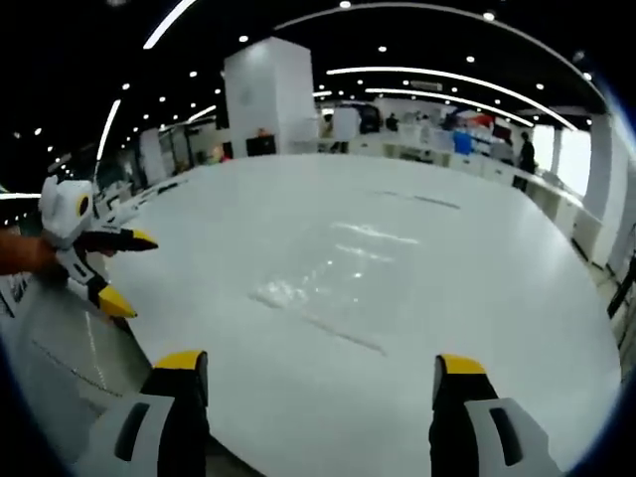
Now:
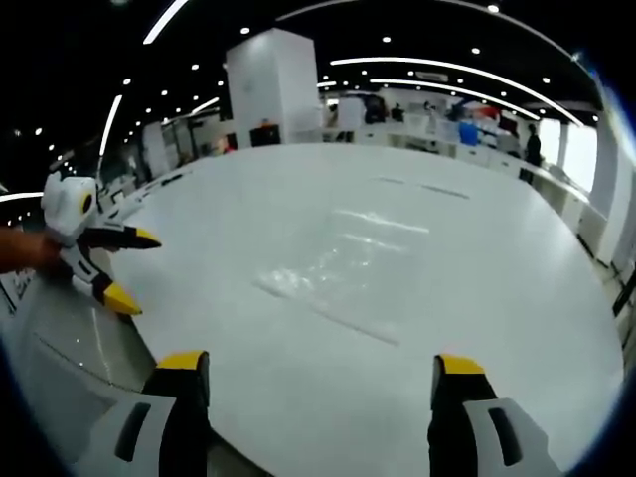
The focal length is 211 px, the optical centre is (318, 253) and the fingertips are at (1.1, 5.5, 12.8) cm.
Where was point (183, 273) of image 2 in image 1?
[179, 280]
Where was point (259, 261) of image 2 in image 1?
[254, 272]
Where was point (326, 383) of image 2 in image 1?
[320, 391]
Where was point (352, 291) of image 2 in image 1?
[345, 302]
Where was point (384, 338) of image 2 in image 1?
[376, 347]
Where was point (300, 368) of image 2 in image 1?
[295, 376]
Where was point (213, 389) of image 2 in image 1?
[209, 393]
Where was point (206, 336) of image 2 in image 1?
[201, 342]
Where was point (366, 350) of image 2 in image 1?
[359, 359]
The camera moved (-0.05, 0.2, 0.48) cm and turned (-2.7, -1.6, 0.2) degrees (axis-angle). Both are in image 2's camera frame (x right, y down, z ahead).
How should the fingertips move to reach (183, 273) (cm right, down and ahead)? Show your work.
Match in image 1: (179, 280)
Lens distortion: too large to triangulate
Depth: about 25.9 cm
Right of the camera: about -19.5 cm
Down from the camera: about 3.0 cm
Offset = (right, down, depth) - fingertips = (-19.5, 3.0, 25.9) - (1.1, 5.5, 12.8) = (-20.6, -2.5, 13.1) cm
Between the fingers? no
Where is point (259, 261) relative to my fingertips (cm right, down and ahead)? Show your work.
Match in image 1: (254, 272)
Lens distortion: small
With the camera's turn undone = (254, 272) rotated by (2.7, 1.6, -0.2) degrees = (261, 262)
Shift in x = 261 - 259 = 2 px, too small to triangulate
Depth: about 26.9 cm
Right of the camera: about -7.7 cm
Down from the camera: about 1.2 cm
Offset = (right, down, depth) - fingertips = (-7.7, 1.2, 26.9) - (1.1, 5.5, 12.8) = (-8.8, -4.3, 14.1) cm
Between the fingers? no
